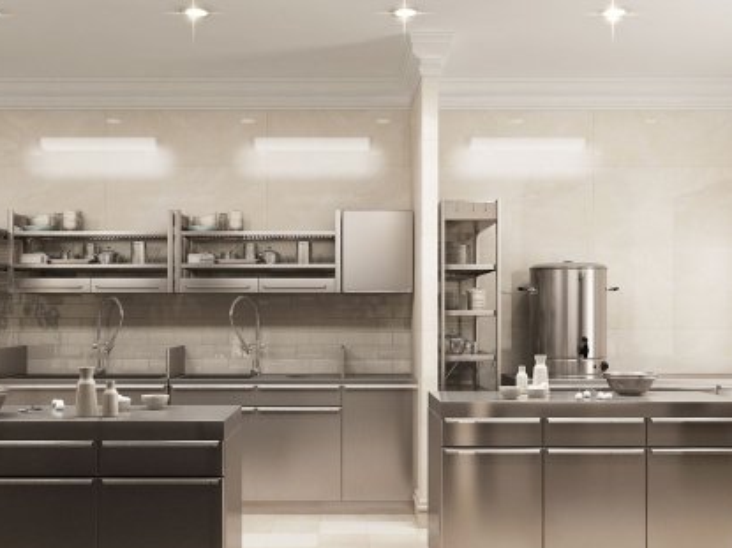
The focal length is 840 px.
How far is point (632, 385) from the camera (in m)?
4.668
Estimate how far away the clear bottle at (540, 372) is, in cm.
467.6
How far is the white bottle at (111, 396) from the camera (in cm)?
377.0
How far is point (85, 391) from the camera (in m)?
3.773
